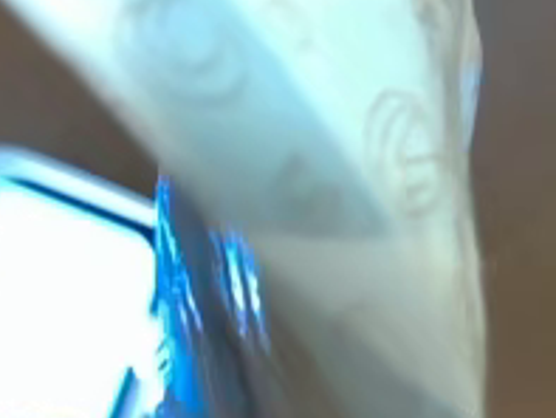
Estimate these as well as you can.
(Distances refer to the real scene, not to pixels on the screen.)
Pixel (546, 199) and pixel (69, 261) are 16.8 cm apart.
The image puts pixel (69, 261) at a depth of 32.5 cm.
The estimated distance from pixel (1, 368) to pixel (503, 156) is 18.3 cm.
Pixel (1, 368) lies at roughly 30.9 cm from the camera.
